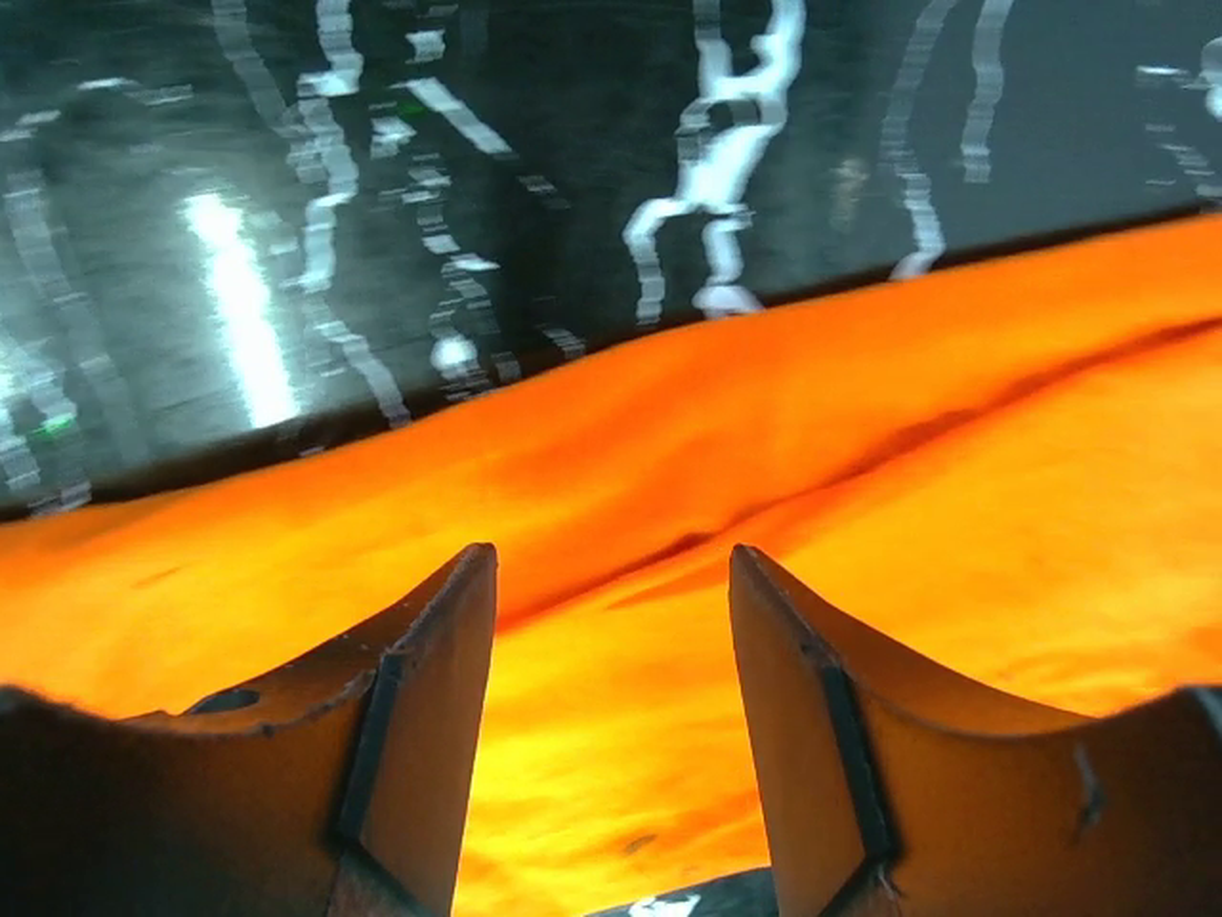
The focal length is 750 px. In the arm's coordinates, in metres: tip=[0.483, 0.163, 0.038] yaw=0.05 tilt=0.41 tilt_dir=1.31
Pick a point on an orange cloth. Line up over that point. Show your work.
Orange cloth: at (974, 449)
Going straight down, the gripper lands at: (595, 499)
Gap right in the picture: about 0.093 m
Gap up in the picture: about 0.005 m
Picture right, in the arm's axes = (cos(yaw), sin(yaw)) = (cos(0.05), sin(0.05)) = (0.999, 0.050)
Picture up, in the arm's axes = (-sin(yaw), cos(yaw)) = (-0.050, 0.999)
Move = gap right * picture right + gap up * picture up = 0.093 * (0.999, 0.050) + 0.005 * (-0.050, 0.999) = (0.093, 0.010) m
Goal = tip + move = (0.483, 0.163) + (0.093, 0.010) = (0.576, 0.173) m
Length of the move = sqrt(0.093^2 + 0.010^2) = 0.094 m
Lined up to begin with (within 0.02 m)? 0.094 >= 0.02, so no
